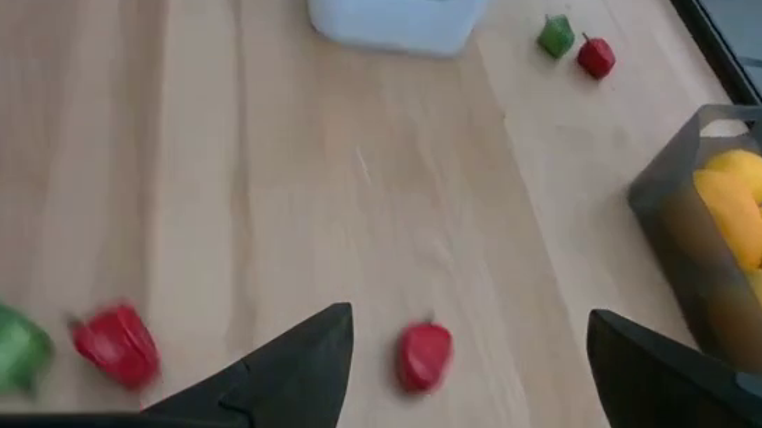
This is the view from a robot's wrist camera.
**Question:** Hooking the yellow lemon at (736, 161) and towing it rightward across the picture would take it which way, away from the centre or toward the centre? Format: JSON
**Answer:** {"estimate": "away from the centre"}

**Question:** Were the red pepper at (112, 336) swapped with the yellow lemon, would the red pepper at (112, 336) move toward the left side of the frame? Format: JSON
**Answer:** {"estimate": "no"}

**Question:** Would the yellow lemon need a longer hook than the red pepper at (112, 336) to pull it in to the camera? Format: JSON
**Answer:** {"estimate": "yes"}

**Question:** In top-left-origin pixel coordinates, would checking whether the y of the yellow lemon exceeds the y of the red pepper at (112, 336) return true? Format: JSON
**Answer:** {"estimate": "no"}

